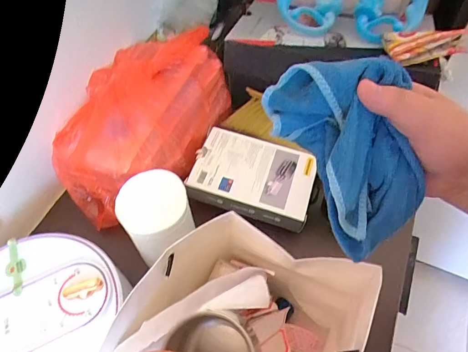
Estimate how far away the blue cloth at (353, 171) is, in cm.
25.5
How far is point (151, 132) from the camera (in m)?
0.478
